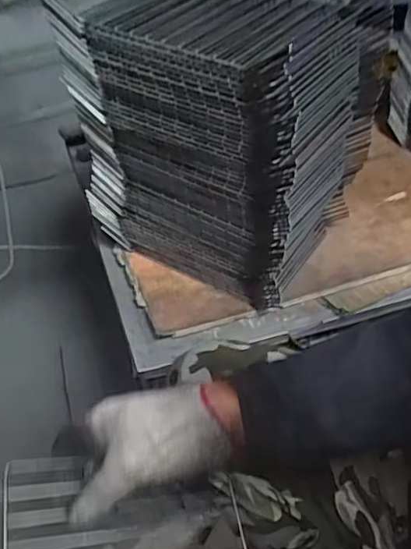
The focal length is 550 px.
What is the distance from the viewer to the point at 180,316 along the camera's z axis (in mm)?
720

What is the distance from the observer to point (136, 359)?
2.270 ft

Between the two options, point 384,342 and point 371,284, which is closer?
point 384,342

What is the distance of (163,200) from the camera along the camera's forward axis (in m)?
0.706

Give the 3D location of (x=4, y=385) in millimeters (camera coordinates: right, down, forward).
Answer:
(-446, 246, 1210)

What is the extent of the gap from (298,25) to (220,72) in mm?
131

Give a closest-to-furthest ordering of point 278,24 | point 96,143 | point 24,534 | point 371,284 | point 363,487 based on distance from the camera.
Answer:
point 24,534, point 363,487, point 278,24, point 96,143, point 371,284

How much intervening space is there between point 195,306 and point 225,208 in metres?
0.146

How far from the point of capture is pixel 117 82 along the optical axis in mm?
610

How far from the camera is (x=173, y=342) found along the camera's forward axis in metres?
0.701

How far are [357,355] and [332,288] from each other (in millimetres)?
319

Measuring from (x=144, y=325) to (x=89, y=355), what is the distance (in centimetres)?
37.2

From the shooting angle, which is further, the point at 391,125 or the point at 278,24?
the point at 391,125

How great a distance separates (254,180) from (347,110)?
17.7 centimetres

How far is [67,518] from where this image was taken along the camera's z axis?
419 millimetres

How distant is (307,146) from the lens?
613mm

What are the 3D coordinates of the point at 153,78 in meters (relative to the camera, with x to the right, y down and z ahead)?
(-0.054, -0.204, 0.589)

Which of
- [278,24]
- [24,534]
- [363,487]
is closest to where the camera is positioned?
[24,534]

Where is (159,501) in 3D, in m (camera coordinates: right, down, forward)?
(-0.037, 0.185, 0.442)

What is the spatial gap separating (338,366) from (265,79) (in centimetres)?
26.7

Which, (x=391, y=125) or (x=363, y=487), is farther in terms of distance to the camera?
(x=391, y=125)

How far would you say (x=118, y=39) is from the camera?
1.927 feet

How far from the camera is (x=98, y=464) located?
0.422 metres
